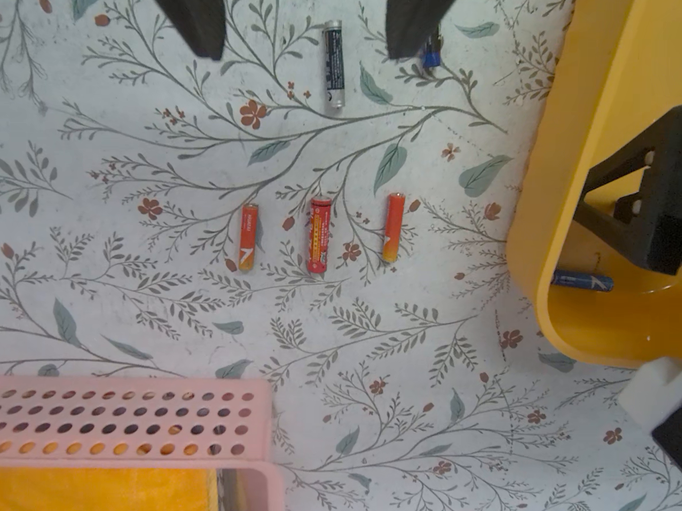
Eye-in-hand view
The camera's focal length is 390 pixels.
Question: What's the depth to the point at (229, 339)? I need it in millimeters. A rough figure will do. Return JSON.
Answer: {"value_mm": 291}

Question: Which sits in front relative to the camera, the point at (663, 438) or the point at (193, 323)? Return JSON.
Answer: {"value": "point at (663, 438)"}

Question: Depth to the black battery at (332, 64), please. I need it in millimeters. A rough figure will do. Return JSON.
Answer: {"value_mm": 218}

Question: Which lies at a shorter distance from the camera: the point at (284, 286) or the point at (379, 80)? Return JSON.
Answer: {"value": "point at (379, 80)"}

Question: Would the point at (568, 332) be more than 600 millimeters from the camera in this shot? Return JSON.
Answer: {"value": false}

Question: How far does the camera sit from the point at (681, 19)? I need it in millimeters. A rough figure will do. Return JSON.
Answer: {"value_mm": 234}

